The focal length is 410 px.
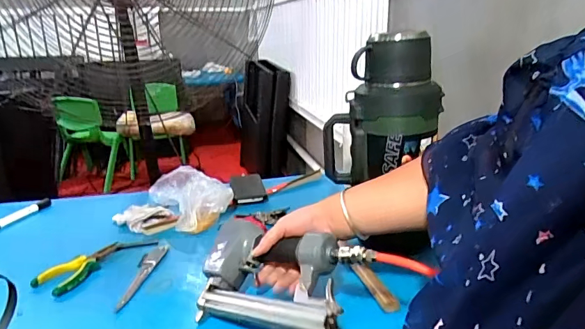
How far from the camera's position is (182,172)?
95.5cm

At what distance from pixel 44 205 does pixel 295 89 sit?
1.41m

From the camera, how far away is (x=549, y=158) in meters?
0.23

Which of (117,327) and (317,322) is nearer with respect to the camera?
(317,322)

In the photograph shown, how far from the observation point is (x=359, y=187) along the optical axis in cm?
56.0

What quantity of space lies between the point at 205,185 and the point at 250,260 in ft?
1.13

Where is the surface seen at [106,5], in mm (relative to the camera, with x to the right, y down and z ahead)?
(-510, -437, 1137)

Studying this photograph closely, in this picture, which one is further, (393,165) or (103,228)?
(103,228)

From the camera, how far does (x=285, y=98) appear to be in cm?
225.7

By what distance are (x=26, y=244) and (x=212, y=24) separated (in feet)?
2.35

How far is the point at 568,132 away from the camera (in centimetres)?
22.4

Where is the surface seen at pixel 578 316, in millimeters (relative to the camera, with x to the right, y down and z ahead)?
(117, 62, 171)

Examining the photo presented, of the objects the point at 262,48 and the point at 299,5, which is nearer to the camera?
the point at 299,5

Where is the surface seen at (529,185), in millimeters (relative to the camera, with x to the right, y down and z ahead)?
(131, 11, 231)

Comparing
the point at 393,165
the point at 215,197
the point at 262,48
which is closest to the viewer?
the point at 393,165

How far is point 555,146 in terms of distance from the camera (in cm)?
22.8

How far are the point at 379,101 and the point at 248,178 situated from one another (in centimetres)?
49.2

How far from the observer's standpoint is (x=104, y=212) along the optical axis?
934 millimetres

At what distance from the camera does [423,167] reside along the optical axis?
49.4 cm

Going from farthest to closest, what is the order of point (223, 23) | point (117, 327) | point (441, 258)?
point (223, 23), point (117, 327), point (441, 258)

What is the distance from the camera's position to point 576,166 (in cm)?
21.0

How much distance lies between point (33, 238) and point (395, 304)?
2.346ft

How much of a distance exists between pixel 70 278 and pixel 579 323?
708mm
